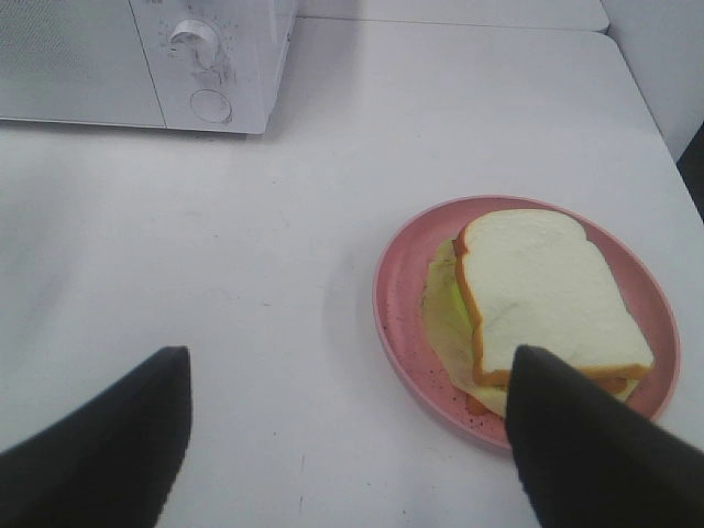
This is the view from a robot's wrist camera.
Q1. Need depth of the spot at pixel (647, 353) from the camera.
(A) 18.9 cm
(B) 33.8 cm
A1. B

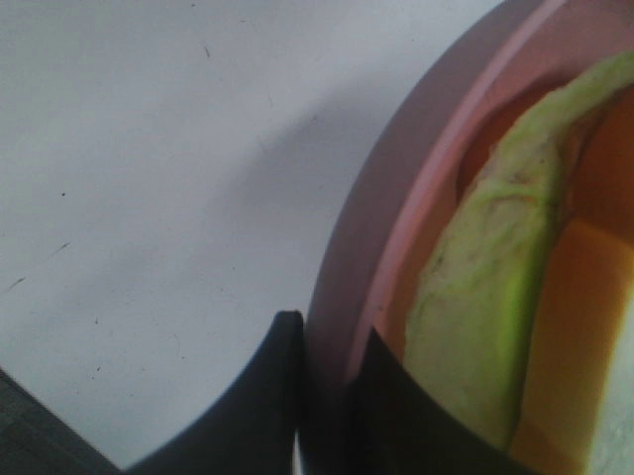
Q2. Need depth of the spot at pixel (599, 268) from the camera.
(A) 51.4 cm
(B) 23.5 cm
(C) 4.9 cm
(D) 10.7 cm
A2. D

